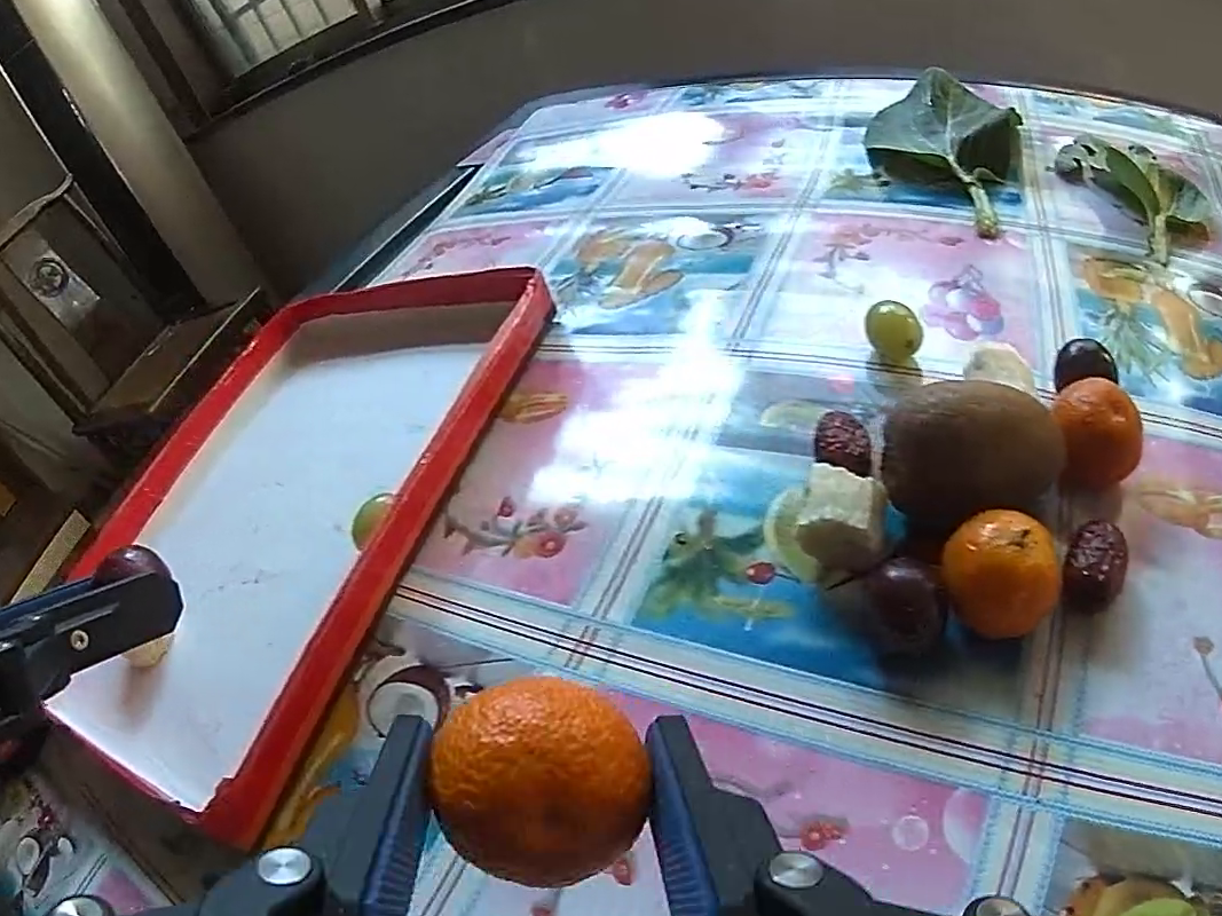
Q1. How about the orange at [541, 781], does it exceed 2cm across?
(a) Yes
(b) No
A1. a

Q2. Which is further into the scene, the orange at [541, 781] or the kiwi at [974, 455]?
(a) the orange
(b) the kiwi
A2. b

